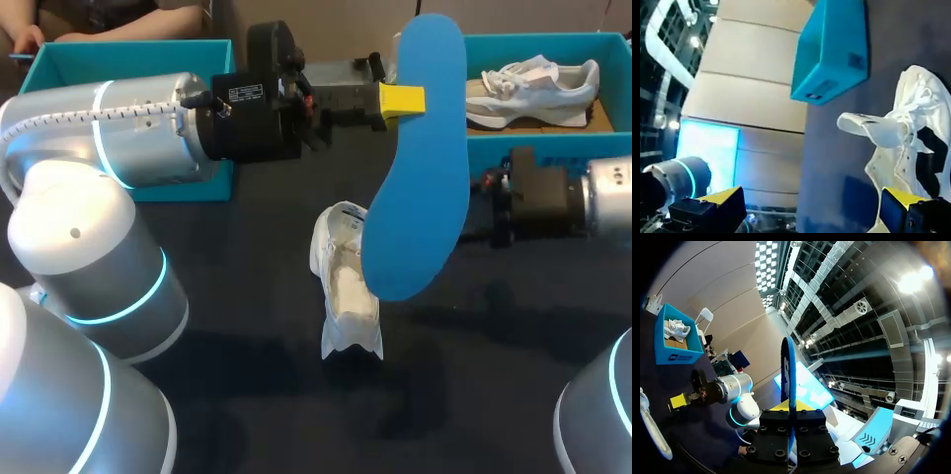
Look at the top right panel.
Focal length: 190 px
The shoe near (x=908, y=137) lies at roughly 0.2 meters from the camera.
A string stretched from the spot at (x=834, y=161) to the shoe near (x=908, y=137) would measure 0.4 meters.
A straight line from the spot at (x=676, y=6) to the spot at (x=704, y=30) would be 1.4 meters long.
Relative to the camera, the spot at (x=704, y=30) is deeper than the spot at (x=776, y=52) by 2.9 meters.
In terms of distance to the camera, between the spot at (x=787, y=155) and the spot at (x=705, y=13) the larger belongs to the spot at (x=705, y=13).
The z-distance from the camera to the spot at (x=676, y=6) is 4.2 meters.
